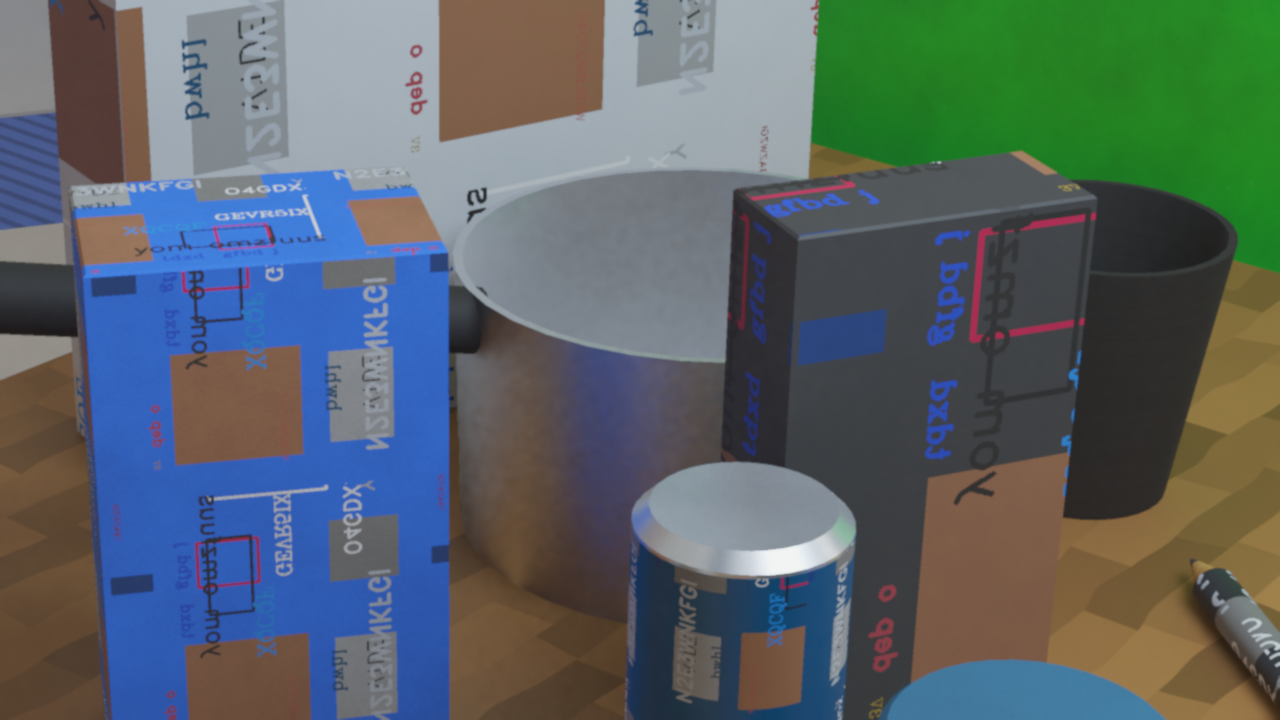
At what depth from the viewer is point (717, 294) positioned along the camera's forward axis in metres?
0.940

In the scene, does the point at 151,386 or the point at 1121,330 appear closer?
the point at 151,386

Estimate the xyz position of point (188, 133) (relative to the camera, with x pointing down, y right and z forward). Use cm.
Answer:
(-7.5, -14.9, 84.7)

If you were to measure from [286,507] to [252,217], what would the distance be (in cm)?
7.7

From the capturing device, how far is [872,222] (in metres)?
0.638

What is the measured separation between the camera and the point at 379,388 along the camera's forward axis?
0.668 metres

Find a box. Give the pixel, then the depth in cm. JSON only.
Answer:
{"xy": [266, 445], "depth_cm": 66.7}

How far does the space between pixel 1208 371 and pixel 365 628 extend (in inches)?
17.09

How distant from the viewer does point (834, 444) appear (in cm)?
65.7

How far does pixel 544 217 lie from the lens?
90.4cm

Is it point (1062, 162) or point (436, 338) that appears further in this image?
point (1062, 162)

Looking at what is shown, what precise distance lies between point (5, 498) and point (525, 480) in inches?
7.61

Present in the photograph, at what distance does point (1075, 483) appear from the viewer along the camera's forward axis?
88.1 cm

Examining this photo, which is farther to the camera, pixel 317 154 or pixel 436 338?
pixel 317 154

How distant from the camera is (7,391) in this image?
0.957 metres

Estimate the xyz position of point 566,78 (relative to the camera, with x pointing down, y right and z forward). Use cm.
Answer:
(-10.2, -2.7, 93.1)

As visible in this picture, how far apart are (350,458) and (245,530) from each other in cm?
3.4

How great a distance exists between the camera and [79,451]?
91.4cm
